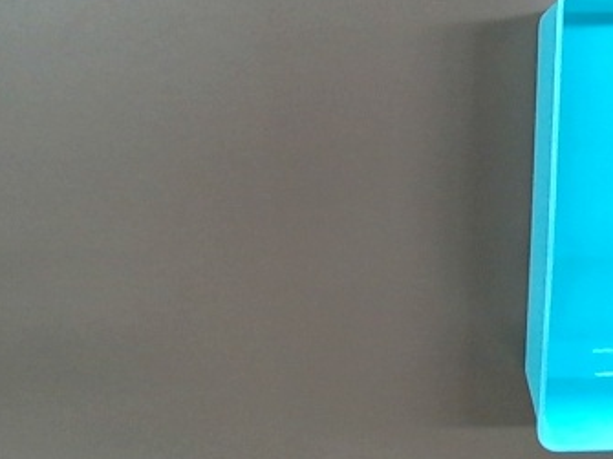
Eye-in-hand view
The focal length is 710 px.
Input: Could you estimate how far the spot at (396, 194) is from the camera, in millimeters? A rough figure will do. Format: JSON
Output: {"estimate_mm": 562}
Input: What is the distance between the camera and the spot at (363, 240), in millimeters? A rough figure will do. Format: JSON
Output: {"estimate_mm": 574}
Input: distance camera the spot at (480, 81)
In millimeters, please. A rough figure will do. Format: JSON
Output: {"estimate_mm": 535}
